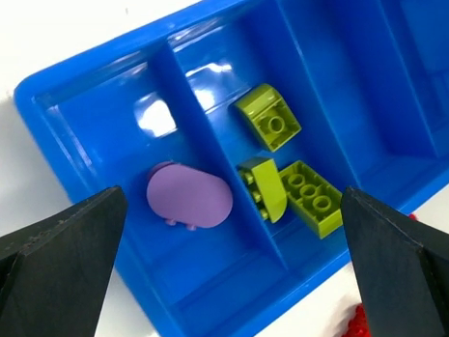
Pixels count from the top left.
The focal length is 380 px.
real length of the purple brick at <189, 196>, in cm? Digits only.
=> 6.3
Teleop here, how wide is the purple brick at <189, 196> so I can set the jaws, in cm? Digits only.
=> 4.0
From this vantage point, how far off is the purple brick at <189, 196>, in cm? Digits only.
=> 26.8
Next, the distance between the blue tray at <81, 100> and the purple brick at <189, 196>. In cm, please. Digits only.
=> 10.2
